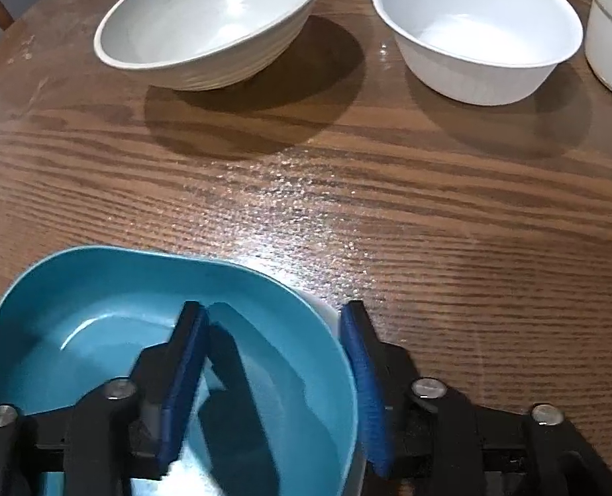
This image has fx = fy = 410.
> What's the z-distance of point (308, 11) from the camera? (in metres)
0.186 m
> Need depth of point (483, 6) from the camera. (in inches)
8.3 in
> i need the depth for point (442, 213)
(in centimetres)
17.7 cm
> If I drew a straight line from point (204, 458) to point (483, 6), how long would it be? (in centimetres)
28.3 cm
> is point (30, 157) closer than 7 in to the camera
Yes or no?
No
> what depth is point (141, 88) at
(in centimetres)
25.4 cm
